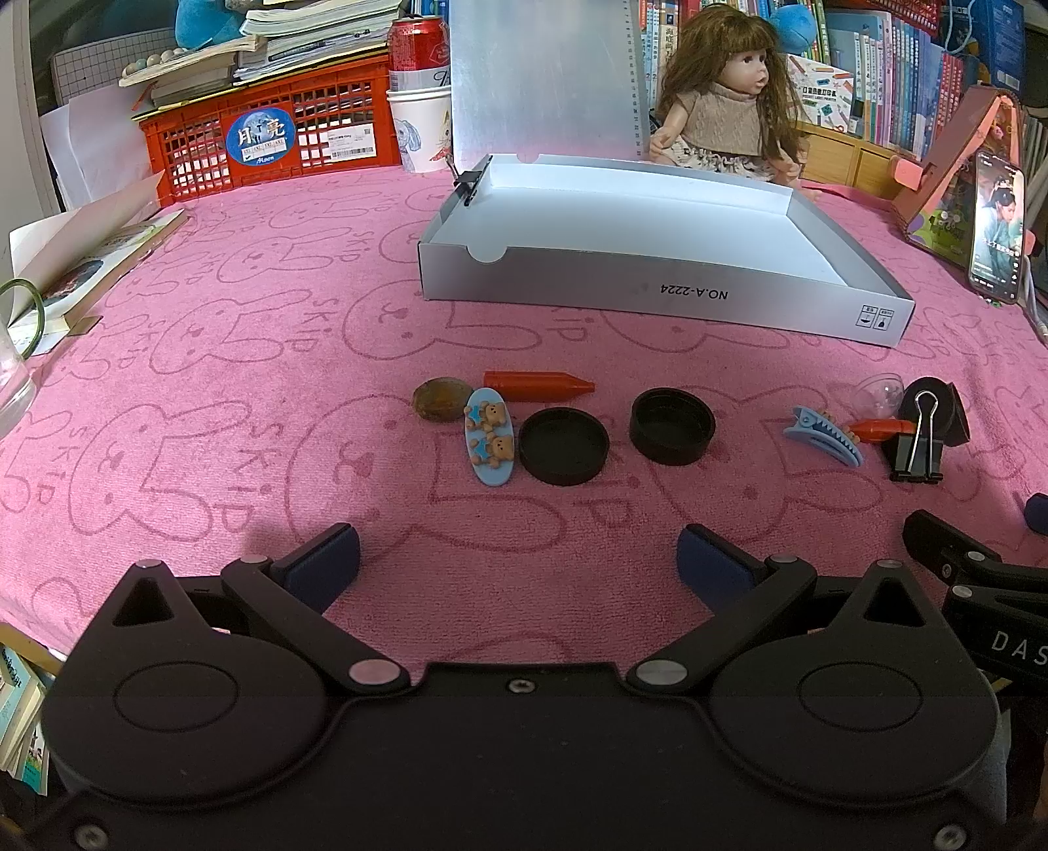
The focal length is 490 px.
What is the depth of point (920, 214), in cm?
39.4
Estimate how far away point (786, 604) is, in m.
0.074
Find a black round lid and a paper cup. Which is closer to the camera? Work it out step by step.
Black round lid: pixel (562, 444), depth ≈ 18.4 cm
Paper cup: pixel (424, 110), depth ≈ 44.2 cm
Depths: 18.4 < 44.2
Closer: black round lid
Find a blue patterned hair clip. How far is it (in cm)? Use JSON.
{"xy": [813, 429], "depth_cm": 18.1}
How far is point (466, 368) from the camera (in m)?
0.224
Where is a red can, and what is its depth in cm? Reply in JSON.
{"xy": [416, 39], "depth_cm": 38.0}
